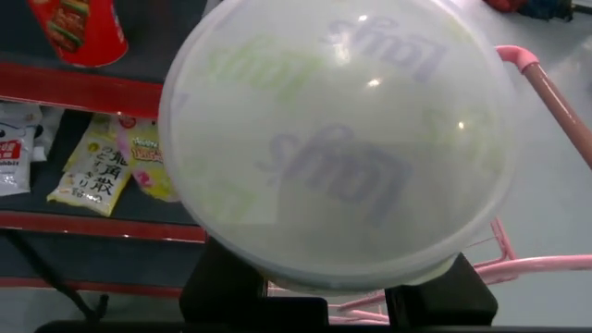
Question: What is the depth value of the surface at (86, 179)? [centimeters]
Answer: 66 centimeters

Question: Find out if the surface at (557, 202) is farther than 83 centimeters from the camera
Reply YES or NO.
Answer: YES

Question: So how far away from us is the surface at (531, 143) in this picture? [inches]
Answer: 72 inches

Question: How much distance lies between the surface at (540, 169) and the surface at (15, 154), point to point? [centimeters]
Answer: 231 centimeters

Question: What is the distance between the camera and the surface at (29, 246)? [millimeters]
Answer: 964 millimeters

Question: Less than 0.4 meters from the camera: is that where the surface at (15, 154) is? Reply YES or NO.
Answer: NO

